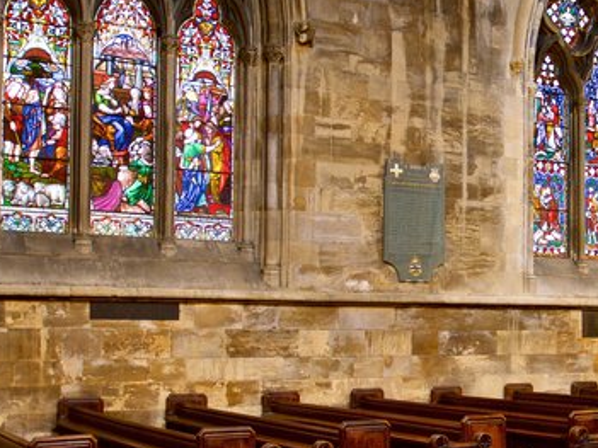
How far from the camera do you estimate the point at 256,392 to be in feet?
41.5

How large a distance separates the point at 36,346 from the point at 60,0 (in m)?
3.64

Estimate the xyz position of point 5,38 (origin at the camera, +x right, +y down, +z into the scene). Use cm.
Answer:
(-285, -185, 1257)

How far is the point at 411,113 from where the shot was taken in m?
13.8

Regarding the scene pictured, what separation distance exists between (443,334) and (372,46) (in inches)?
133

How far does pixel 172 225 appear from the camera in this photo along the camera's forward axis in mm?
13052

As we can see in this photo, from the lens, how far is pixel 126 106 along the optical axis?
13.1m

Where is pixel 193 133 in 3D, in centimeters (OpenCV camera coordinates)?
(-111, -98, 1339)

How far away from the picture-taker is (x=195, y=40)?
44.3 feet

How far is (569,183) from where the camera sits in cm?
1560

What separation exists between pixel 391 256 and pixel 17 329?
4019 mm

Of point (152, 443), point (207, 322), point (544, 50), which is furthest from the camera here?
point (544, 50)

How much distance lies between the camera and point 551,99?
1567cm

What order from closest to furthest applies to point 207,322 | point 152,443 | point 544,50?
point 152,443 < point 207,322 < point 544,50

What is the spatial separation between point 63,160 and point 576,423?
21.6 feet

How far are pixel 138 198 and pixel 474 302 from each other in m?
3.91

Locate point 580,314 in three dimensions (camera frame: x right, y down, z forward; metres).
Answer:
(3.46, 1.13, 14.52)

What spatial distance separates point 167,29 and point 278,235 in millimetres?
2513

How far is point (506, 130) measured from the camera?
14378mm

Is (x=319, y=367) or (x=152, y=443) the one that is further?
(x=319, y=367)

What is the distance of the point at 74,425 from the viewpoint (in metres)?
11.2

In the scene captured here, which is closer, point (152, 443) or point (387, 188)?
point (152, 443)
